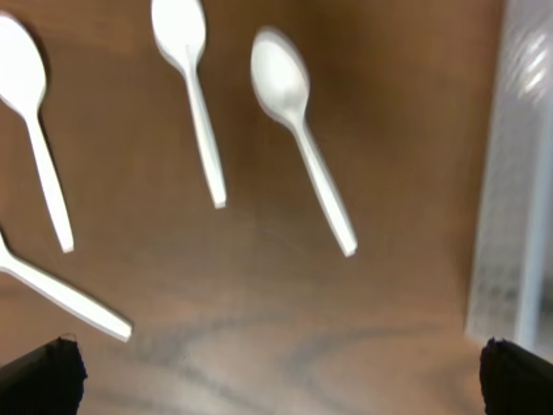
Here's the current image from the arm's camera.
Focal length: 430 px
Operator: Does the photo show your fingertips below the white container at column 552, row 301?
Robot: Yes.
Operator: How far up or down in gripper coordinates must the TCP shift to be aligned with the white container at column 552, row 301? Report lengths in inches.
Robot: It's 4.9 in down.
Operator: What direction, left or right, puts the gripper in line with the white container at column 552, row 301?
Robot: Going by the photo, right.
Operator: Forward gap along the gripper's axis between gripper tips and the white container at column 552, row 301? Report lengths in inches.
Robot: About 7.2 in.
